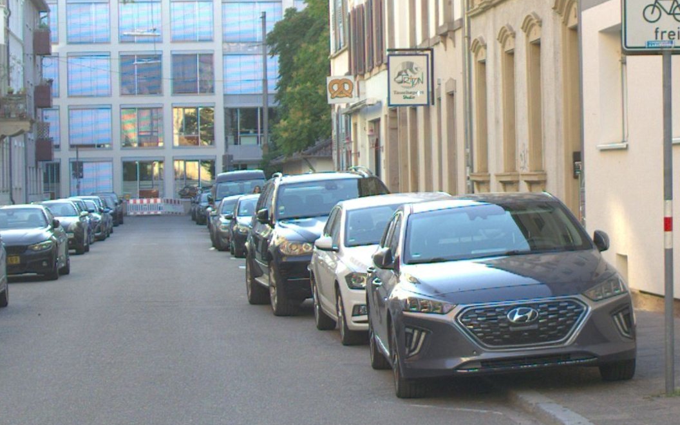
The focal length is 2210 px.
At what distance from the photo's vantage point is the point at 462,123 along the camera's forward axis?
42145mm

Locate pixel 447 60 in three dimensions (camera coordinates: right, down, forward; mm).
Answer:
(2091, -2938, 42796)

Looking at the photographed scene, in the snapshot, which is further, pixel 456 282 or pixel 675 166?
pixel 675 166

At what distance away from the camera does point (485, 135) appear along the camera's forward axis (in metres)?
37.5

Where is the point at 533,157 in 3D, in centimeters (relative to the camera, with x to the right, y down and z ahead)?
(296, -84, 3381)

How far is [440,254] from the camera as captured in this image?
1687cm

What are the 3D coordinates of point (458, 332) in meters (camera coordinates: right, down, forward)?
(0.85, 0.86, 15.82)

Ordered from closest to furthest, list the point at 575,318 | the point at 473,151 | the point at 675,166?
1. the point at 575,318
2. the point at 675,166
3. the point at 473,151

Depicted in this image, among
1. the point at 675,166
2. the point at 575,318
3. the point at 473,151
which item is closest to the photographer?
the point at 575,318

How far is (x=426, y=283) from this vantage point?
1629 centimetres

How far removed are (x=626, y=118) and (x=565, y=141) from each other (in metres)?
4.59

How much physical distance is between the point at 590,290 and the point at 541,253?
4.29ft

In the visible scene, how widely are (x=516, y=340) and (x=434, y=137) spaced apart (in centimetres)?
3132

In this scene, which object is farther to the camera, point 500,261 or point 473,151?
point 473,151

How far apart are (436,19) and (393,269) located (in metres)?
26.9

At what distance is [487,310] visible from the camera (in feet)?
51.5

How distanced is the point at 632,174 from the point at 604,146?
5.07 feet

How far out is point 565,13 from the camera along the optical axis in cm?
3008

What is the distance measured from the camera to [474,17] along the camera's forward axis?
125 ft

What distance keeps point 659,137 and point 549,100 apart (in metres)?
8.15

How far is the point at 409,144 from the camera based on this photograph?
172 ft

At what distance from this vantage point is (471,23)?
3824cm
